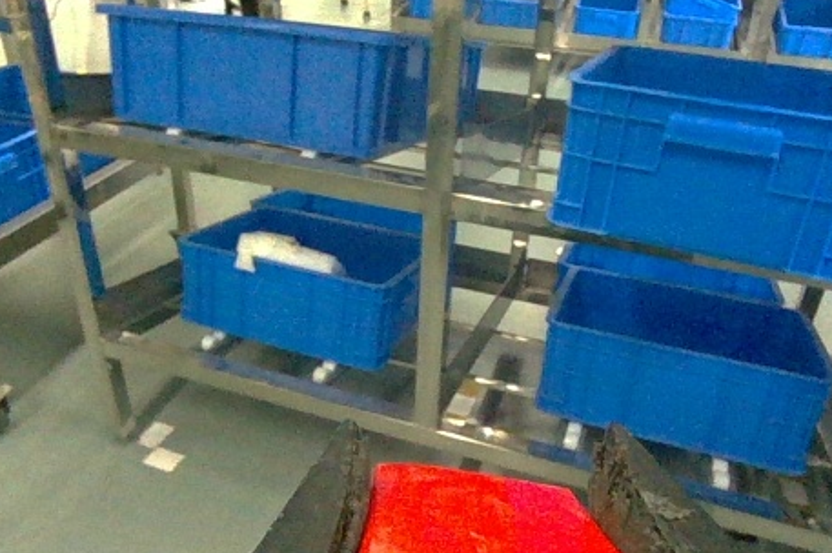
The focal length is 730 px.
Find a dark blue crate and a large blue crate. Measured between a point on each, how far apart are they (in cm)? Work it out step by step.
Dark blue crate: at (720, 375), depth ≈ 110.6 cm
Large blue crate: at (740, 160), depth ≈ 73.2 cm
Gap across the image ≈ 29.9 cm
Depth gap = 110.6 - 73.2 = 37.4 cm
Straight-line distance = √(gap across the image² + depth gap²) = √(29.9² + 37.4²) = 47.9 cm
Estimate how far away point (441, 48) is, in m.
0.875
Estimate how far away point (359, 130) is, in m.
1.040
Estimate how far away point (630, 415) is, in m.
1.182
